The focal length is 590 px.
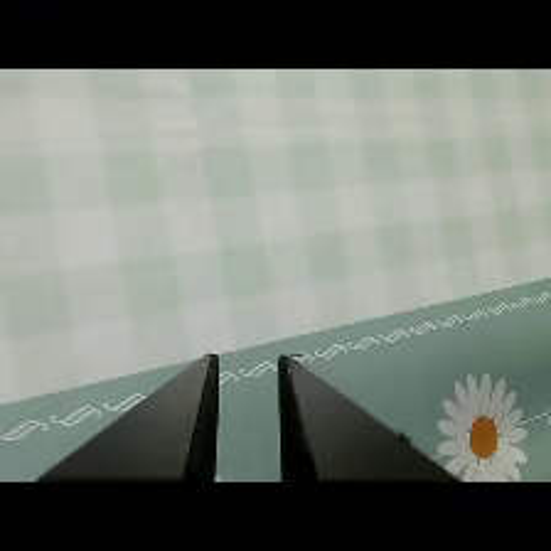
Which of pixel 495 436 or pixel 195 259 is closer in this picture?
pixel 195 259

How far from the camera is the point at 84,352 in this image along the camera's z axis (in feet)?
1.280

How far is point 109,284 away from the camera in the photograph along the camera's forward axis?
403 mm

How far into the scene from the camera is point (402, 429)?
508mm

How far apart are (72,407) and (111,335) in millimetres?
52

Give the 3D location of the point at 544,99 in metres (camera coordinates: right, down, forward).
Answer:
(0.316, -0.204, 0.649)

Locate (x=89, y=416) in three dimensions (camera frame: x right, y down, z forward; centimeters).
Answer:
(-10.9, 8.6, 38.7)

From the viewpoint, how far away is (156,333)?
415 mm

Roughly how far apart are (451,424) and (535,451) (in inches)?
4.59

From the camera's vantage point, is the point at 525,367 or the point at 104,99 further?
the point at 525,367

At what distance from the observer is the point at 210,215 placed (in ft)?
1.457

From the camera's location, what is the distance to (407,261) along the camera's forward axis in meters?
0.531

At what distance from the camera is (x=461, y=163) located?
1.891 feet

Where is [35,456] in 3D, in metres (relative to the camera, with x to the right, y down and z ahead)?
(-0.138, 0.107, 0.369)

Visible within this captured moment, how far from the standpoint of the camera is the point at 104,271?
0.402 metres

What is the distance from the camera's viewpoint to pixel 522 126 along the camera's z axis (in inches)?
24.64

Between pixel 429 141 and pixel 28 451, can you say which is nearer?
pixel 28 451

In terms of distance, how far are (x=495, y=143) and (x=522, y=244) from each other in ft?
0.351

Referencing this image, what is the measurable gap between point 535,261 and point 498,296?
7.0 centimetres

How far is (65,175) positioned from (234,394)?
196 millimetres

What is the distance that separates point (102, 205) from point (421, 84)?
1.103ft
